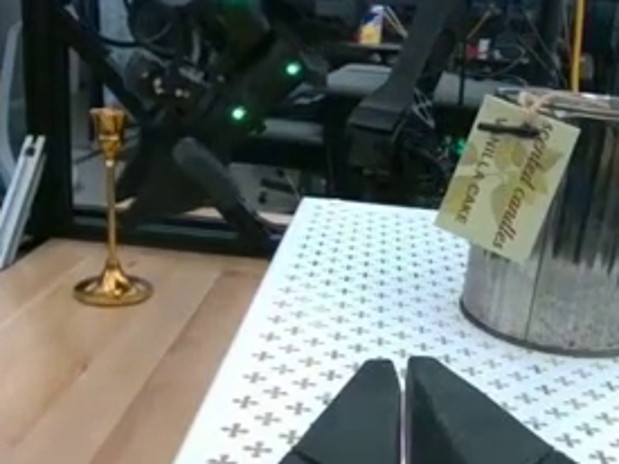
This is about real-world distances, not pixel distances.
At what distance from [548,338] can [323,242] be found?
0.148 metres

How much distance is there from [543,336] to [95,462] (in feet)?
0.905

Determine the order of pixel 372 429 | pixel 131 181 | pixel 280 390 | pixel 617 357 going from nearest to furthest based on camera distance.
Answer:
pixel 372 429, pixel 280 390, pixel 617 357, pixel 131 181

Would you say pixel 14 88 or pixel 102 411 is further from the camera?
pixel 14 88

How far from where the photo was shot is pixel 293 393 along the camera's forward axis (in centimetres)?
22.9

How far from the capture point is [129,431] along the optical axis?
45.0 cm

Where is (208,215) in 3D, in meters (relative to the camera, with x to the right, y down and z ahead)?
(-0.117, -0.019, 0.854)

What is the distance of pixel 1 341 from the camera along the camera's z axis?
1.825ft

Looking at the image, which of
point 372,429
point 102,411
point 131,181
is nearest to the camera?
point 372,429

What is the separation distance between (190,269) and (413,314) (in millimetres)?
476

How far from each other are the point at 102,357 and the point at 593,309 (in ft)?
1.274

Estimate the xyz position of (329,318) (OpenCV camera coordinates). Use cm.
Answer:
(0.8, 3.5, 28.7)

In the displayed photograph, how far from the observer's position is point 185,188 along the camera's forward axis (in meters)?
0.606

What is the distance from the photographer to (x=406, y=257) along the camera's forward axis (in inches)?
14.63

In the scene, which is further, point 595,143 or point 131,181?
point 131,181

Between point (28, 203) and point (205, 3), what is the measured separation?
1.016ft

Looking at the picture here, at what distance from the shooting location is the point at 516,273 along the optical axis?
264mm

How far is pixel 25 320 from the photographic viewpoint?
1.951ft

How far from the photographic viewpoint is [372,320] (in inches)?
11.28

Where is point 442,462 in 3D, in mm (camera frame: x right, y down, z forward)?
(15, 26, 79)

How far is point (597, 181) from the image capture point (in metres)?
0.245

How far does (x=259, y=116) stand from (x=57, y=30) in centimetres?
24.6

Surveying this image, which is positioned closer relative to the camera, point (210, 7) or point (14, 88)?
point (210, 7)
